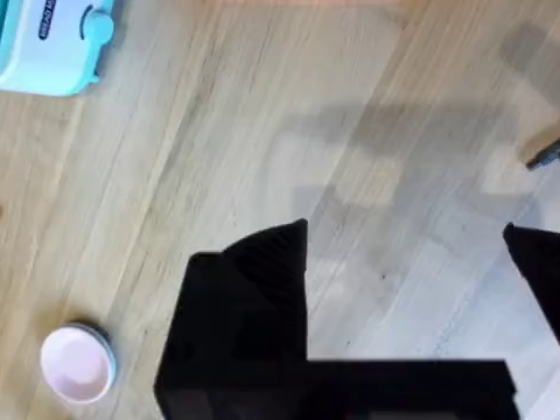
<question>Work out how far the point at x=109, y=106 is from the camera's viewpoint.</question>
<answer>Looks like 39 centimetres.</answer>
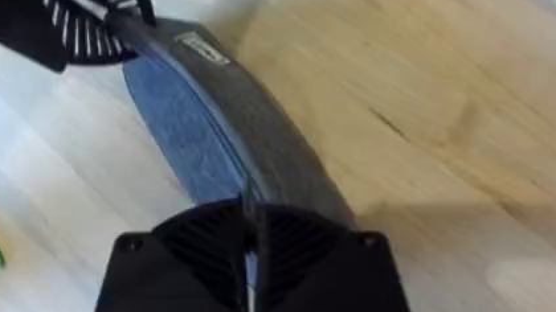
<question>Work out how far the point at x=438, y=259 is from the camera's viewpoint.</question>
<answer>Looks like 33 centimetres.</answer>
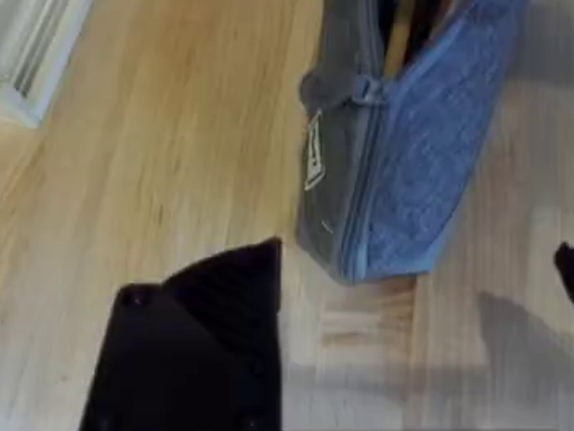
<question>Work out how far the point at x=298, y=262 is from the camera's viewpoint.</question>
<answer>Looks like 32 centimetres.</answer>
